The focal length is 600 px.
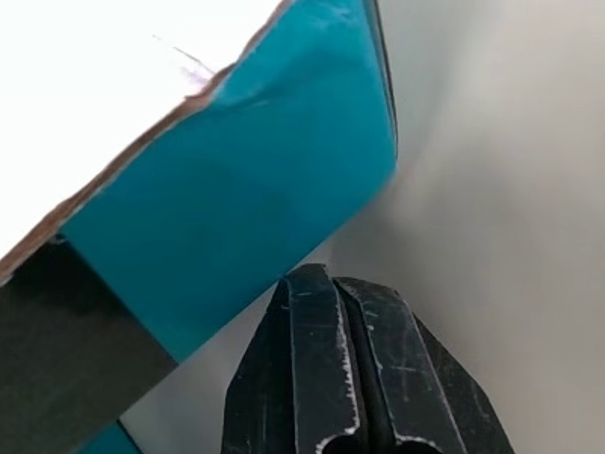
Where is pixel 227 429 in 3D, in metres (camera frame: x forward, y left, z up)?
(0.063, 0.008, -0.022)

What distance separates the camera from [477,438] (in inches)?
2.38

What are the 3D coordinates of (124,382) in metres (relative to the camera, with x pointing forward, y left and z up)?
(0.073, 0.022, -0.019)

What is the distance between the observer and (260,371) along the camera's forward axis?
0.068 m

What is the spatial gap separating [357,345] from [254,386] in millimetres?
13

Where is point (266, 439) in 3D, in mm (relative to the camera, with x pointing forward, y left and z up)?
(60, 4, -22)

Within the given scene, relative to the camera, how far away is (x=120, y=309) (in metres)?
0.070

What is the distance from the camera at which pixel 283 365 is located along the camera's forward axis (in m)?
0.067

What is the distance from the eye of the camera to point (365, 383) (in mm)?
66

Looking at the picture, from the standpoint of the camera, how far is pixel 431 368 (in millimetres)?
67

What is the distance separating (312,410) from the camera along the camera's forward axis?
2.35 inches

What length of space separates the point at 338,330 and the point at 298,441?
16mm

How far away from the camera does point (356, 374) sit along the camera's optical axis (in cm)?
6.6

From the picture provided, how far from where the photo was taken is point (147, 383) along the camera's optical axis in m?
0.076
